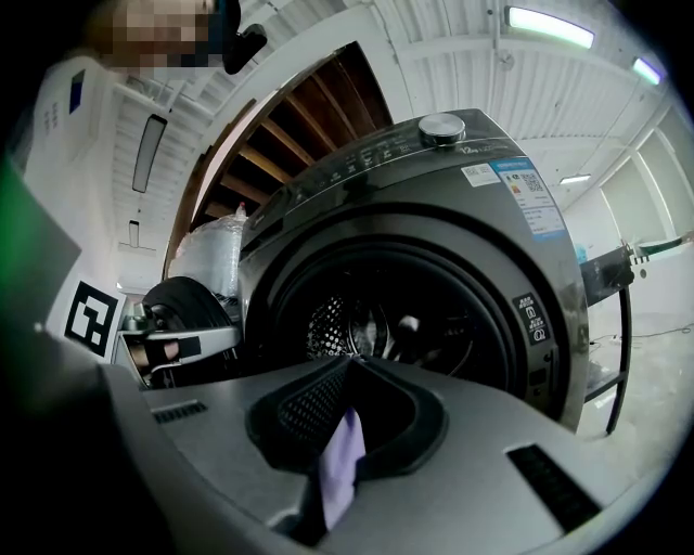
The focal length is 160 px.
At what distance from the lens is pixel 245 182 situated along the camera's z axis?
3.854ft

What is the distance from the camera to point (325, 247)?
0.754 feet

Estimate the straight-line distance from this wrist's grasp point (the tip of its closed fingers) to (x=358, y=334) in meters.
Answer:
0.617

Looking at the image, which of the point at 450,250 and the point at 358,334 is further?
the point at 358,334

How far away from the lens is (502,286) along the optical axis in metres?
0.129

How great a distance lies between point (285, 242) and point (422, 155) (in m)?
0.239

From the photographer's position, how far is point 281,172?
1293 mm

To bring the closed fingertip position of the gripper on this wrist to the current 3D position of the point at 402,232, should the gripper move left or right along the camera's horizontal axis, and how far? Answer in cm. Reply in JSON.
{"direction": "right", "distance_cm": 6.7}

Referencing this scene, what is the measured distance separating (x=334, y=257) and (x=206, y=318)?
284 mm

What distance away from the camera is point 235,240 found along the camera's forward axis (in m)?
0.626

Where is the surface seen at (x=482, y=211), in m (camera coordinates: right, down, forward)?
(0.132, -0.067, 0.134)

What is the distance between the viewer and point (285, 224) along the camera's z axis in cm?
26.6

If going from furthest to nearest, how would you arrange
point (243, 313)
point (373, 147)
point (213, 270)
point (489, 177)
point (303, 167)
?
point (303, 167), point (213, 270), point (243, 313), point (373, 147), point (489, 177)

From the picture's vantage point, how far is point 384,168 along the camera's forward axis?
7.60 inches

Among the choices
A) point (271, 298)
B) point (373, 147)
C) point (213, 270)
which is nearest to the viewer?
point (373, 147)

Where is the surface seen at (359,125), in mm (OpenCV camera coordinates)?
(84, -1591, 1344)

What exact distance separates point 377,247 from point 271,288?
199 millimetres

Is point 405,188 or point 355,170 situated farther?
point 355,170

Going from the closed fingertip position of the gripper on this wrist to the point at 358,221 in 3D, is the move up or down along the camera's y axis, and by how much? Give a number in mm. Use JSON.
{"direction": "up", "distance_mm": 126}

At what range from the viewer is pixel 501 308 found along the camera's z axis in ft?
0.422

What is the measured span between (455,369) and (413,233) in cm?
59.2

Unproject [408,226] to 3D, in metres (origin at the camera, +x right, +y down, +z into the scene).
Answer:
(0.065, -0.060, 0.179)

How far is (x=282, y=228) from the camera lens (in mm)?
269

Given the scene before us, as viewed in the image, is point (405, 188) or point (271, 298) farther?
point (271, 298)

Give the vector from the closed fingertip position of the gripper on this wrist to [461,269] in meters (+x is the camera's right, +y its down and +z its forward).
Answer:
(0.120, -0.062, 0.044)

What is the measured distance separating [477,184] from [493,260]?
85mm

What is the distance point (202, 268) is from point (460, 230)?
822mm
